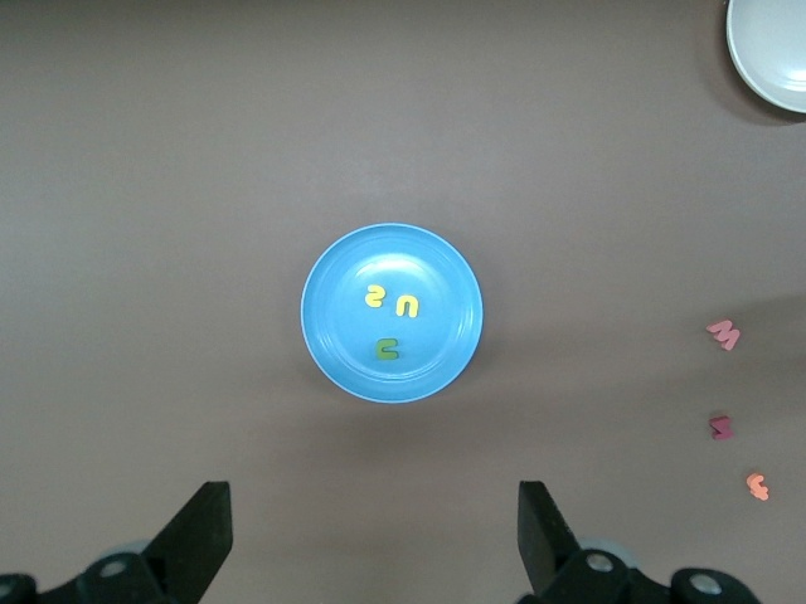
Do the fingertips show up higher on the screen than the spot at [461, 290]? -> no
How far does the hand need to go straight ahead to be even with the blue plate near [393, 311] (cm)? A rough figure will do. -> 39 cm
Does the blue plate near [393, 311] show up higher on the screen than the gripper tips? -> yes
